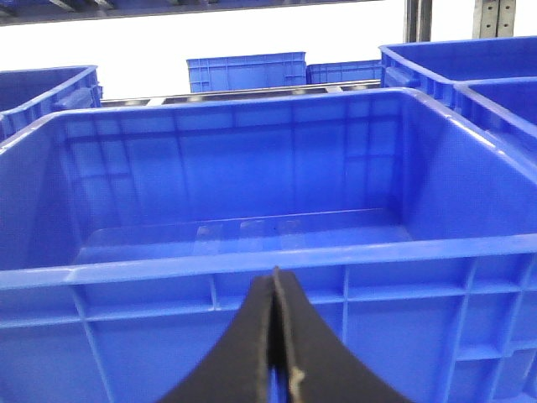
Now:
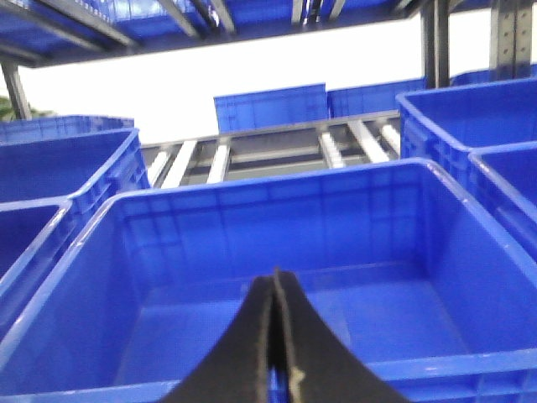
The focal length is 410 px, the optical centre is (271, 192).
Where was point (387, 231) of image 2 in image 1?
[362, 171]
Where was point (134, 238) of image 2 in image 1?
[77, 166]
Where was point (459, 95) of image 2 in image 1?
[443, 50]
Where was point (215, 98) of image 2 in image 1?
[188, 61]
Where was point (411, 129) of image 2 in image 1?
[392, 78]
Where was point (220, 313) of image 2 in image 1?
[173, 254]
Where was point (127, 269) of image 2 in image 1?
[65, 199]
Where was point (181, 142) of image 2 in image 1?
[148, 98]
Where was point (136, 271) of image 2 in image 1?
[78, 204]
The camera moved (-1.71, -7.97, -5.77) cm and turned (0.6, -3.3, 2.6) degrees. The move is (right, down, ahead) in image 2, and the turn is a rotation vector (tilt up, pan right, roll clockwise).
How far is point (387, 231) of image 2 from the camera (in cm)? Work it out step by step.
Match in image 1: (362, 171)
Lens distortion: small
Corrected for the turn = (362, 171) rotated by (-0.6, 3.3, -2.6) degrees = (386, 170)
Shift in y = 170 - 231 = -61 px
Pixels from centre = 170 - 192 = -22 px
Depth = (focal length · move down - pixels from centre · move ahead) / shift = (410 · (-7.97) - (-22) · (-5.77)) / (-61) = (-3267.7 - 126.94) / (-61) = -3394.64 / (-61) = 55.6 cm
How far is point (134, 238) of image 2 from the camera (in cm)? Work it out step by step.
Match in image 1: (77, 166)
Lens distortion: small
Corrected for the turn = (77, 166) rotated by (-0.6, 3.3, -2.6) degrees = (104, 179)
Shift in y = 179 - 238 = -59 px
Pixels from centre = 179 - 192 = -13 px
Depth = (focal length · move down - pixels from centre · move ahead) / shift = (410 · (-7.97) - (-13) · (-5.77)) / (-59) = (-3267.7 - 75.01) / (-59) = -3342.71 / (-59) = 56.7 cm
